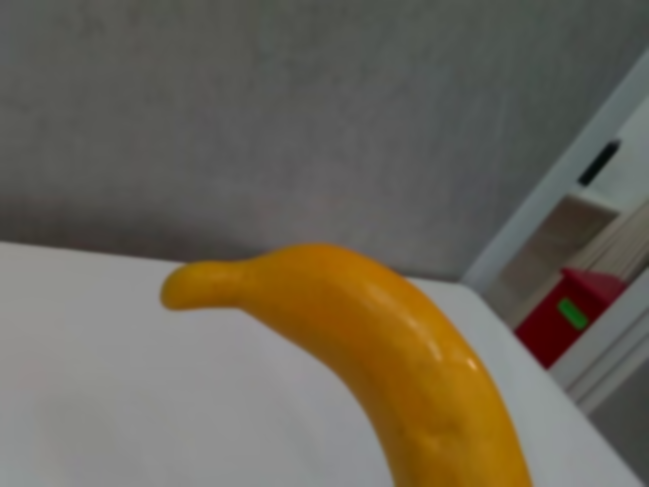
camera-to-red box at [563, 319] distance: 175.7 centimeters
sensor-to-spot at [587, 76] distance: 62.3 centimeters
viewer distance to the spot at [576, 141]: 68.9 centimeters
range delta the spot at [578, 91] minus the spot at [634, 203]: -135.5 centimeters
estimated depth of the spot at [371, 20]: 47.4 centimeters
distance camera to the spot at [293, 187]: 55.6 centimeters
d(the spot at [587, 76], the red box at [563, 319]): 126.8 centimeters
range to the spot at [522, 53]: 56.4 centimeters
